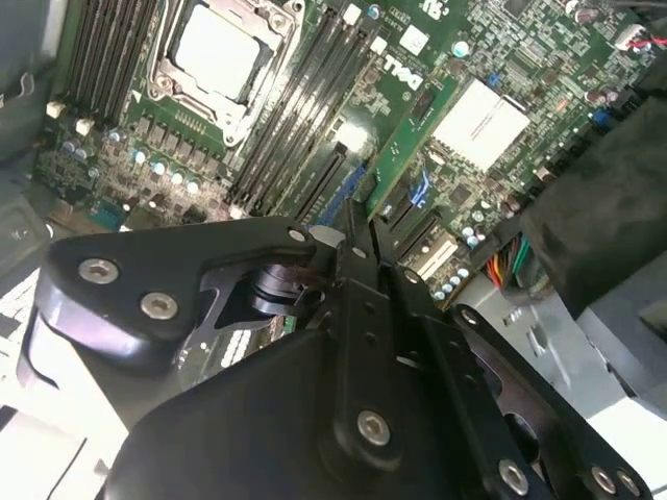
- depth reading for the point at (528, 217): 25.6 cm
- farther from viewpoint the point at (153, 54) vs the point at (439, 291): The point at (439, 291)
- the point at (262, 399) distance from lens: 7.0 cm
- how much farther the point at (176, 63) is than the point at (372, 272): 12.6 cm
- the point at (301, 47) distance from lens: 24.5 cm
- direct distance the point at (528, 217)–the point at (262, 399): 23.4 cm
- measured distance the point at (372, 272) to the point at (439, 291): 21.4 cm
